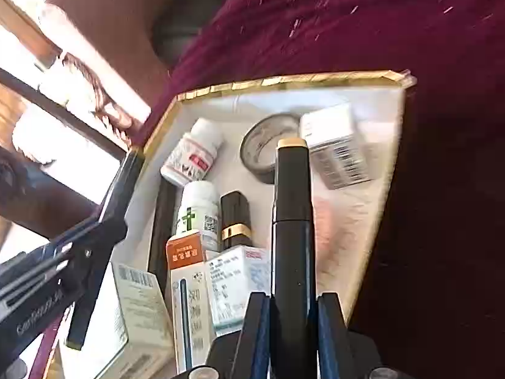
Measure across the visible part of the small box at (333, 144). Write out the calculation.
Physical size ≈ 5.3 cm
Opposite edges: (321, 109), (347, 185)
Size in the image = √((347 − 321)² + (185 − 109)²) = 80 px
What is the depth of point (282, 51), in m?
0.37
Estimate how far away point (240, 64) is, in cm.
39.2
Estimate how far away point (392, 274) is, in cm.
21.4
